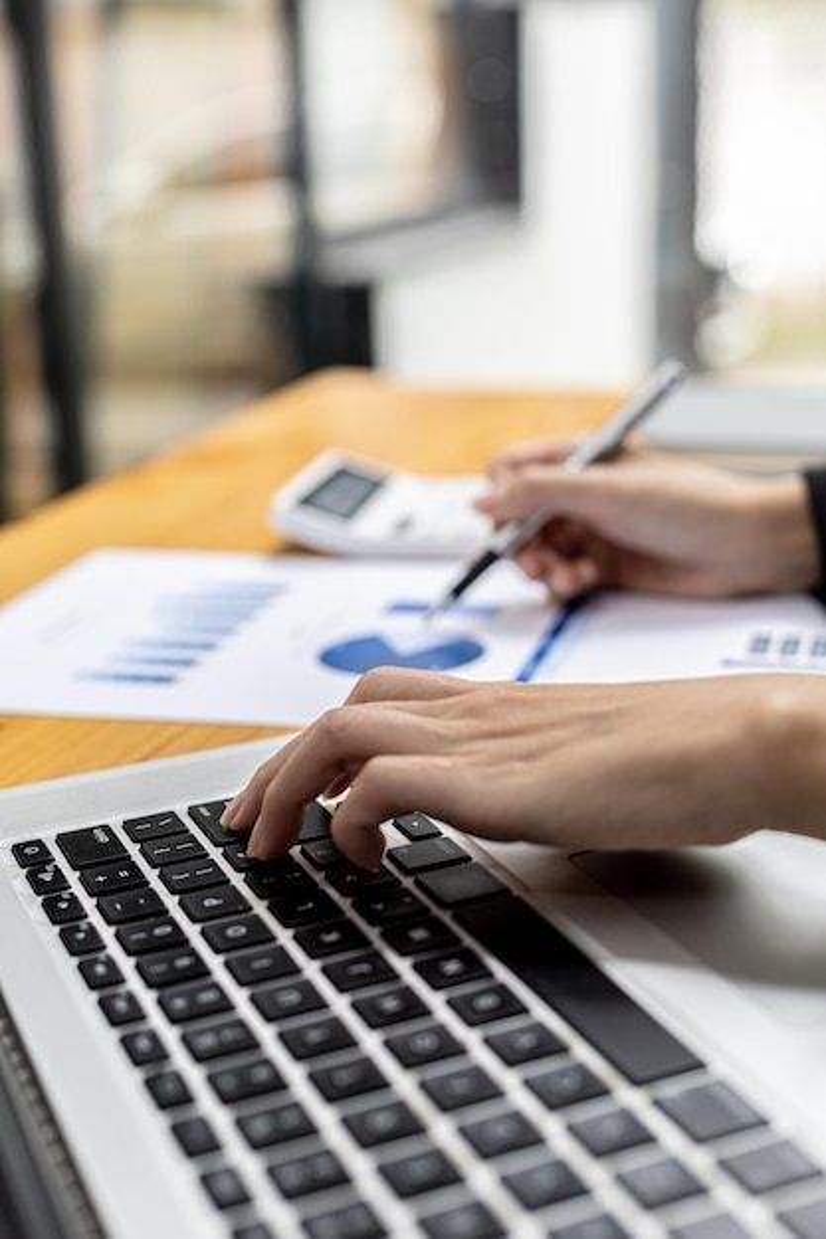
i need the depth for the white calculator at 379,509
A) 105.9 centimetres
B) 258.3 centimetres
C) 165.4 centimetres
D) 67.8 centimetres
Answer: A) 105.9 centimetres
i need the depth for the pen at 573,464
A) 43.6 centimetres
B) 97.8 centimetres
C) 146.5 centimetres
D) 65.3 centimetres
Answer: B) 97.8 centimetres
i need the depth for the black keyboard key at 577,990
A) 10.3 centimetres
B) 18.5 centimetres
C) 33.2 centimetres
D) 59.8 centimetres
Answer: D) 59.8 centimetres
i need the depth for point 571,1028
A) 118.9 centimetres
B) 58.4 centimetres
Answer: B) 58.4 centimetres
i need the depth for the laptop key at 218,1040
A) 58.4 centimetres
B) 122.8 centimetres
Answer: A) 58.4 centimetres
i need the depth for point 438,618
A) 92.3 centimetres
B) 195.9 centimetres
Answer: A) 92.3 centimetres
